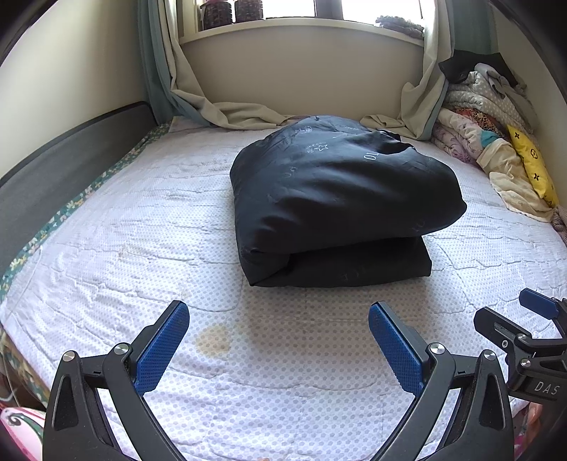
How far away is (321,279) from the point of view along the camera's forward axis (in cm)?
22.1

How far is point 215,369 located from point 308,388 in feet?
0.282

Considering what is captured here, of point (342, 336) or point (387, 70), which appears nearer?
point (342, 336)

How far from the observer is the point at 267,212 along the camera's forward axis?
0.191 m

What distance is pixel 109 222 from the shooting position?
14.97 inches

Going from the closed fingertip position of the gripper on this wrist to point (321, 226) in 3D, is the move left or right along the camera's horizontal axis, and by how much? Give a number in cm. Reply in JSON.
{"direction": "right", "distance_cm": 3.7}

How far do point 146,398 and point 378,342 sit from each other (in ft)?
0.684

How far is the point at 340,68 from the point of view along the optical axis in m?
0.739

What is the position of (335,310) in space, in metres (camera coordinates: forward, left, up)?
(0.219, -0.063, -0.074)

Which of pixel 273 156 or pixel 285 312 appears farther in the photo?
pixel 273 156

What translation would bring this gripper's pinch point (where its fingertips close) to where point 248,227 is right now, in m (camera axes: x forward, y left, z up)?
(0.067, 0.025, 0.047)

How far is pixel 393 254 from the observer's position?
221mm

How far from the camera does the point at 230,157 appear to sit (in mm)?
581

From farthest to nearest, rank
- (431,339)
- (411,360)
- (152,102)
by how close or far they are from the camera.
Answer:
1. (152,102)
2. (431,339)
3. (411,360)

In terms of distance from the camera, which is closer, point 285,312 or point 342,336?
point 342,336

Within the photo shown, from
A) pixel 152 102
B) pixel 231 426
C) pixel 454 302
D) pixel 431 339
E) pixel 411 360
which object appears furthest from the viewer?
pixel 152 102

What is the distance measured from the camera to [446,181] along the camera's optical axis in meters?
0.157

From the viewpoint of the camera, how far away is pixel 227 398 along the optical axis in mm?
151

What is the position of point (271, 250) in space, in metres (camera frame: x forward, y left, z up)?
(0.190, 0.005, -0.008)

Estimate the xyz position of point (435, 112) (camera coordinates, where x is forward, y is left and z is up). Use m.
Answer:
(0.622, -0.672, 0.544)

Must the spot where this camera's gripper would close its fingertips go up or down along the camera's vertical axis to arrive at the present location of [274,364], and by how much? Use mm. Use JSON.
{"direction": "down", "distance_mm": 78}

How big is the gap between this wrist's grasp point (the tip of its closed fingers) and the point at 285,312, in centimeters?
9.9

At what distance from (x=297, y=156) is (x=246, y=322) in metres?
0.183

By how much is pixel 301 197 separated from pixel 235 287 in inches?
5.16

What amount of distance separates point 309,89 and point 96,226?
3.243 ft

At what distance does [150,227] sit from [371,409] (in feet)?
1.363

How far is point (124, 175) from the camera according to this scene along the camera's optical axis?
58.8 centimetres
